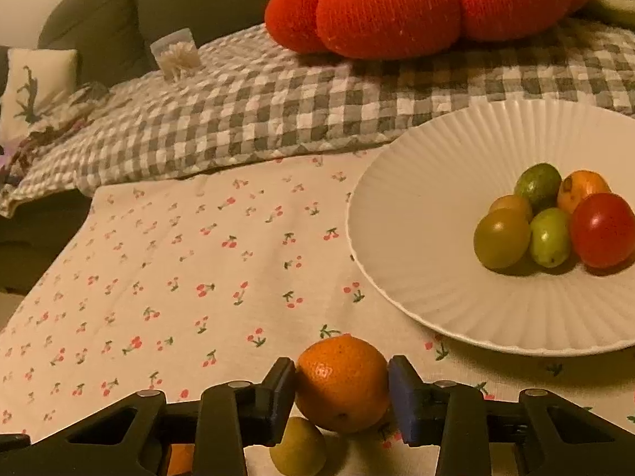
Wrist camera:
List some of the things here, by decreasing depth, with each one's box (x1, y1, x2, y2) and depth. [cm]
clear plastic container: [150, 28, 201, 82]; 54.6 cm
small green fruit: [514, 163, 562, 215]; 21.4 cm
small orange fruit: [488, 194, 533, 223]; 20.6 cm
small green fruit: [473, 208, 530, 270]; 19.0 cm
small green fruit: [530, 208, 571, 268]; 18.5 cm

